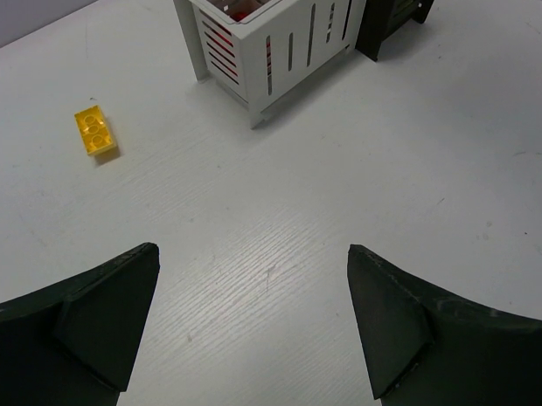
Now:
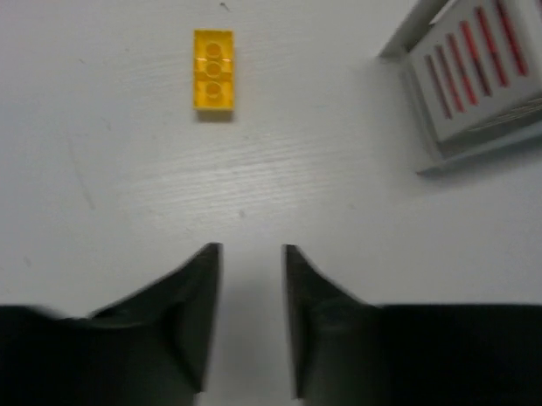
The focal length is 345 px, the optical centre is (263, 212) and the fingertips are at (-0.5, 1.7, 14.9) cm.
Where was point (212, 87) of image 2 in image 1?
[96, 139]
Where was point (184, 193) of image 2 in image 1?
[106, 211]
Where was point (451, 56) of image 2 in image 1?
[215, 51]
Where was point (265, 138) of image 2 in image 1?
[146, 154]
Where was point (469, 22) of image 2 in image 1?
[205, 29]
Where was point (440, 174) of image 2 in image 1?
[266, 123]
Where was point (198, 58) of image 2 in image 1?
[82, 128]
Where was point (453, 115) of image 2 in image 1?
[237, 81]
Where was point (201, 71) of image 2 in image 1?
[86, 134]
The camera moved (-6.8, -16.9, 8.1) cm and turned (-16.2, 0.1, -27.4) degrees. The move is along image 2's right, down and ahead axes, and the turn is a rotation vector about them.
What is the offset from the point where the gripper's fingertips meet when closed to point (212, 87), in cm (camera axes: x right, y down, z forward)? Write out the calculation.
Match in image 1: (96, 139)
Lens distortion: small
Corrected for the turn = (96, 139) rotated by (16.2, -0.1, 27.4) degrees = (156, -52)
Shift in y = -52 - 87 = -139 px
Pixels from centre = -52 - 212 = -264 px
Depth = (focal length * move down - pixels from centre * move ahead) / shift = (345 * (-16.9) - (-264) * 8.1) / (-139) = (-5830.5 - (-2138.4)) / (-139) = -3692.1 / (-139) = 26.6 cm
Right of the camera = (x - centre x) * depth / focal length = (212 - 263) * 26.6 / 345 = -3.9 cm
Down from the camera = (y - centre y) * depth / focal length = (87 - 212) * 26.6 / 345 = -9.6 cm
Offset = (right, down, depth) - fingertips = (-3.9, -9.6, 26.6) - (-0.5, 1.7, 14.9) = (-3.4, -11.3, 11.7) cm
Between the fingers? no
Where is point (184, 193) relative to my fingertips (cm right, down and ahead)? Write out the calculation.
Match in image 1: (106, 211)
Lens distortion: small
Corrected for the turn = (106, 211) rotated by (16.2, -0.1, 27.4) degrees = (137, 35)
Shift in y = 35 - 193 = -158 px
Pixels from centre = 35 - 212 = -177 px
Depth = (focal length * move down - pixels from centre * move ahead) / shift = (345 * (-16.9) - (-177) * 8.1) / (-158) = (-5830.5 - (-1433.7)) / (-158) = -4396.8 / (-158) = 27.8 cm
Right of the camera = (x - centre x) * depth / focal length = (184 - 263) * 27.8 / 345 = -6.4 cm
Down from the camera = (y - centre y) * depth / focal length = (193 - 212) * 27.8 / 345 = -1.5 cm
Offset = (right, down, depth) - fingertips = (-6.4, -1.5, 27.8) - (-0.5, 1.7, 14.9) = (-5.9, -3.2, 12.9) cm
Between the fingers? no
